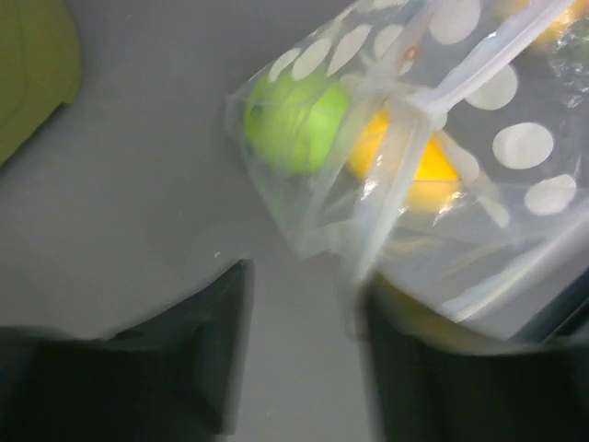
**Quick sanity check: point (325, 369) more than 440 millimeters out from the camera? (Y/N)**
N

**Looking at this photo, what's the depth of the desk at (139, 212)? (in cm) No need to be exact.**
Maybe 29 centimeters.

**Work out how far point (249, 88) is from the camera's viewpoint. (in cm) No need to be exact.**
Depth: 31 centimeters.

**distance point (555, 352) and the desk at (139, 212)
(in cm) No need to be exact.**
My estimate is 30 centimeters.

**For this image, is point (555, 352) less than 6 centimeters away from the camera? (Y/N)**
Y

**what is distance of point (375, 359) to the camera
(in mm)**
Depth: 100 millimeters.

